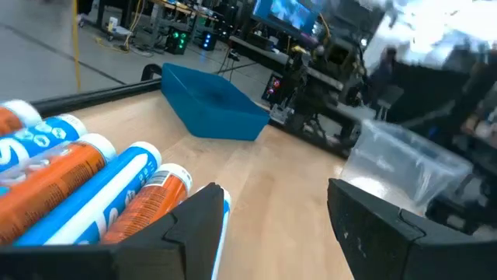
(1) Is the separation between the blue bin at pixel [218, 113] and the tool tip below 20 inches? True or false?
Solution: True.
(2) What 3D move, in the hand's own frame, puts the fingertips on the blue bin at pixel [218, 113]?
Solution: Left 2.8 inches, then down 2.1 inches, then forward 14.4 inches.
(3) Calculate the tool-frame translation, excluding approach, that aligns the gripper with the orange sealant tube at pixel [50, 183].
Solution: Left 7.2 inches, then down 2.0 inches.
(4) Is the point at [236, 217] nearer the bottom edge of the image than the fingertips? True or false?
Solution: True.
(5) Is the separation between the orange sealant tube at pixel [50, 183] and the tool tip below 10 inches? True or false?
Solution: True.
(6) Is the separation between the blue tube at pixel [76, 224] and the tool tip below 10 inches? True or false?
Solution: True.
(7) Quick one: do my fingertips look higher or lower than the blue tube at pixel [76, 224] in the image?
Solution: Higher.
